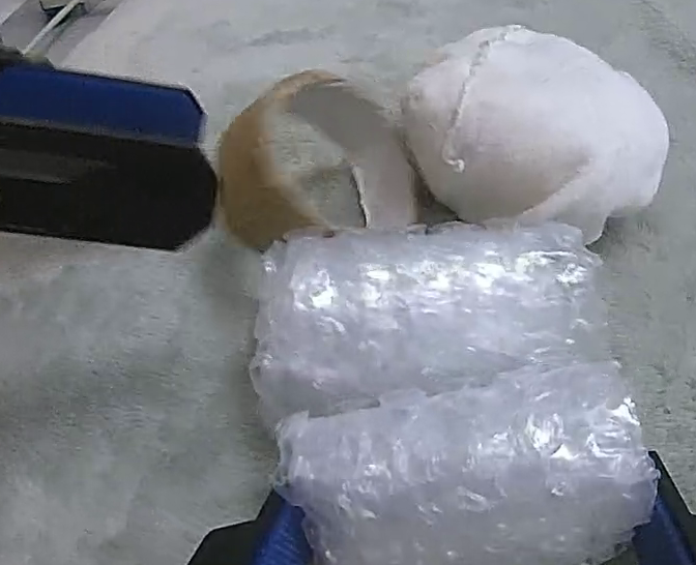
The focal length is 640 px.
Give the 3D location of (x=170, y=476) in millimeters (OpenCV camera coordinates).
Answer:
(-39, 40, 127)

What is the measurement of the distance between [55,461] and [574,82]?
0.15m

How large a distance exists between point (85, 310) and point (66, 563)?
0.07 meters

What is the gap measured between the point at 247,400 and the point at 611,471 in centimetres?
7.9

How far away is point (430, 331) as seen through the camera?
105mm

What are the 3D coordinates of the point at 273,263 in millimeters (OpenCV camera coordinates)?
(-14, -4, 120)

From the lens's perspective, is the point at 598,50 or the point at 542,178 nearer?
the point at 542,178

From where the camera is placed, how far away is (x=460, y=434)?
9.3 centimetres

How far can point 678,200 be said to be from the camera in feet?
0.52

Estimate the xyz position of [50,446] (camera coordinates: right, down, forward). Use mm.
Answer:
(-71, 37, 135)

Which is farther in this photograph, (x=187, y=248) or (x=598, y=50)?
(x=598, y=50)

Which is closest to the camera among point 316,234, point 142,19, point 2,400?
point 316,234

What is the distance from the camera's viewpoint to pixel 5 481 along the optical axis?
0.427ft

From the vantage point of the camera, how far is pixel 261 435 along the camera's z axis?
13.0cm

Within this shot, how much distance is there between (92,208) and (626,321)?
0.375 feet

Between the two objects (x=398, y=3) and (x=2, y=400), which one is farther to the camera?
(x=398, y=3)

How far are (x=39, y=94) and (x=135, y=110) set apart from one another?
0.080 feet

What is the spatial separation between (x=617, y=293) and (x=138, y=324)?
4.63 inches

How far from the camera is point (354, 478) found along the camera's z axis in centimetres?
9.5

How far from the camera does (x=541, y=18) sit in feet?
0.74

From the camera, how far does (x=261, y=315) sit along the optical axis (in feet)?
0.38

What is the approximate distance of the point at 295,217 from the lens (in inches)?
4.92

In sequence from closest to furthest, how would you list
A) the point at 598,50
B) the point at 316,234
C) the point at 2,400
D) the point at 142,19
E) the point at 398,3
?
the point at 316,234 < the point at 2,400 < the point at 598,50 < the point at 398,3 < the point at 142,19
